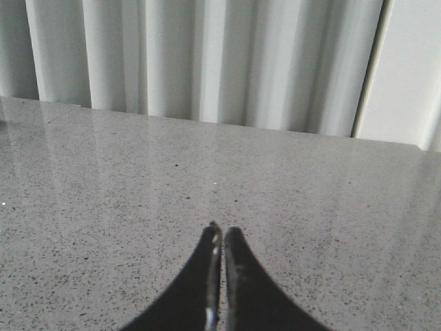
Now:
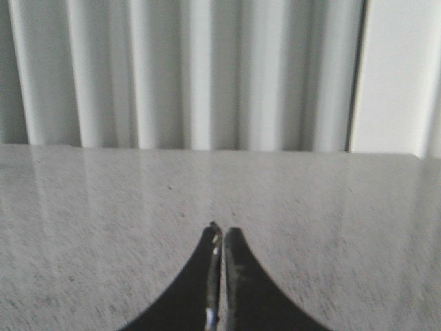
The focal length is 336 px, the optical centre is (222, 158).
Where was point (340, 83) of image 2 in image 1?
[355, 68]
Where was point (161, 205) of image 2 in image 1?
[168, 185]
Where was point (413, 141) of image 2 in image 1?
[418, 134]
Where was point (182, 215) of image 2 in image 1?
[188, 197]
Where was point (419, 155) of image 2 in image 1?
[422, 147]
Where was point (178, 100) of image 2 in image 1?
[189, 69]
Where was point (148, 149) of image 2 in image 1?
[156, 116]
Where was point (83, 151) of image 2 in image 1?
[92, 113]
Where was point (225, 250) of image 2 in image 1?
on the gripper
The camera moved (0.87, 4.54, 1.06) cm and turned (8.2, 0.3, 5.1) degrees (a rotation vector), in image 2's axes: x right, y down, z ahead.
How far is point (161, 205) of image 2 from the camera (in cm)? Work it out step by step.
In image 1: (168, 185)
Lens distortion: small
Without the rotation = (168, 185) rotated by (-8.2, -0.3, -5.1) degrees = (170, 239)
Parallax in y = 239 - 205 = 34 px
Pixels from centre = 239 - 158 = 81 px
Depth = (focal length · move down - pixels from centre · move ahead) / parallax = (336 · 4.54 - 81 · 1.06) / 34 = (1525.44 - 85.86) / 34 = 1439.58 / 34 = 42.3 cm
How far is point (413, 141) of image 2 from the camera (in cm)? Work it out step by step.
In image 1: (418, 134)
Lens distortion: small
Without the rotation = (418, 134) rotated by (-8.2, -0.3, -5.1) degrees = (414, 165)
Parallax in y = 165 - 141 = 24 px
Pixels from centre = 165 - 158 = 7 px
Depth = (focal length · move down - pixels from centre · move ahead) / parallax = (336 · 4.54 - 7 · 1.06) / 24 = (1525.44 - 7.42) / 24 = 1518.02 / 24 = 63.3 cm
